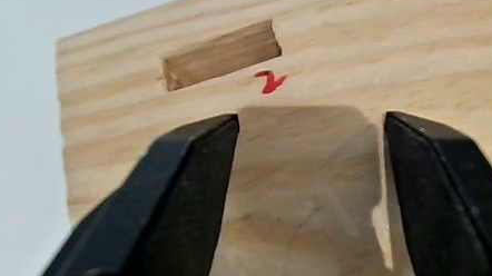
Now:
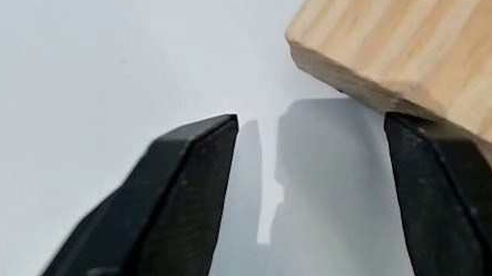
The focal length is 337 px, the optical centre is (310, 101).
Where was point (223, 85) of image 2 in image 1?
out of view
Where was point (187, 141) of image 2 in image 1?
on the gripper
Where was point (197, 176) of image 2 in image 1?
on the gripper
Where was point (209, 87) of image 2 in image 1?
out of view
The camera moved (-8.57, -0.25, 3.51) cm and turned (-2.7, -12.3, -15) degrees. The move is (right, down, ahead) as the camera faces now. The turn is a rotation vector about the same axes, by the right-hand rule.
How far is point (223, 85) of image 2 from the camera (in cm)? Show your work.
Same point in image 1: out of view, so can't triangulate
Depth by eye: about 12.0 cm
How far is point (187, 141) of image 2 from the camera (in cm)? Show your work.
Same point in image 1: it moves with the camera, so can't triangulate
Depth by eye: about 7.1 cm
